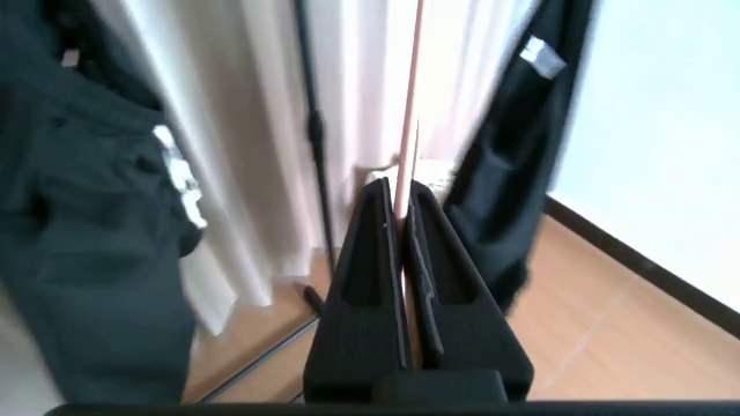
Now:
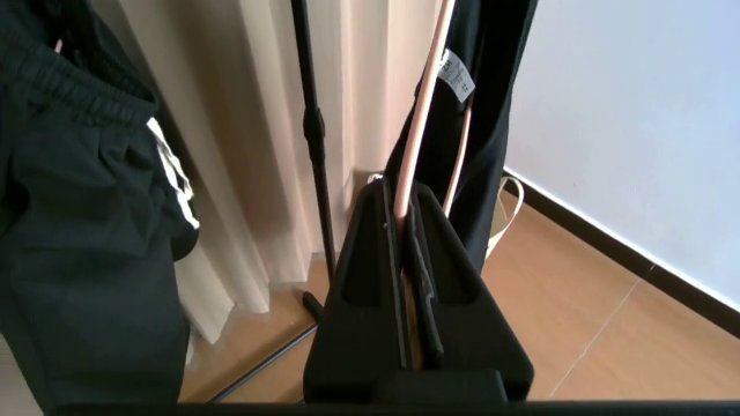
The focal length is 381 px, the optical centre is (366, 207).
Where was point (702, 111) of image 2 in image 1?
[699, 111]
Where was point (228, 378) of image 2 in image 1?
[231, 369]
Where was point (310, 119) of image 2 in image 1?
[312, 122]
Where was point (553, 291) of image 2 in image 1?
[550, 287]
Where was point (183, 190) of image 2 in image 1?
[191, 191]
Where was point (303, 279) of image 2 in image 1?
[304, 273]
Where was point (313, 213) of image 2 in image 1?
[315, 209]
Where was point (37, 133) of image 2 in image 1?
[57, 145]
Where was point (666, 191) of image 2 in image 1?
[663, 189]
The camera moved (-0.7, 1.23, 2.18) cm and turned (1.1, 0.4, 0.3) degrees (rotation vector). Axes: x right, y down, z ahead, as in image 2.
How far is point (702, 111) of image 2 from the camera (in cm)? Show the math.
Match in image 1: (699, 111)
Lens distortion: small
Corrected for the turn = (699, 111) rotated by (-1.1, -0.4, -0.3) degrees = (692, 118)
Shift in x = 692 − 702 = -10 px
Pixels from centre = 692 − 366 = 326 px
Depth = (focal length × move right − pixels from centre × move ahead) / shift = (381 × (-0.7) − 326 × 2.18) / (-10) = (-266.7 − 710.68) / (-10) = -977.38 / (-10) = 97.7 cm
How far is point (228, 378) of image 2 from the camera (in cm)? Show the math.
Match in image 1: (231, 369)
Lens distortion: small
Corrected for the turn = (231, 369) rotated by (-1.1, -0.4, -0.3) degrees = (228, 379)
Shift in y = 379 − 378 = 1 px, too small to triangulate
Depth ≈ 107.8 cm
